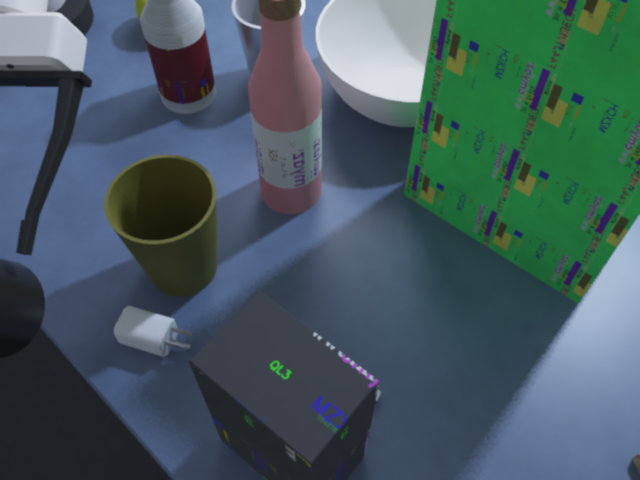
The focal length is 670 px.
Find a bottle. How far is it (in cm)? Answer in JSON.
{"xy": [286, 112], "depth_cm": 53.2}
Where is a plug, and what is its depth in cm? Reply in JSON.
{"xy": [149, 331], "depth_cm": 54.9}
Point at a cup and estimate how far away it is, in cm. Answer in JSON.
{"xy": [167, 212], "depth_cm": 59.6}
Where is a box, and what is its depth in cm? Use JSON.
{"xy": [285, 395], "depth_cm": 38.6}
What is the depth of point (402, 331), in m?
0.580
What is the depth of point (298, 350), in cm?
40.2
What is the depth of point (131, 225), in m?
0.568
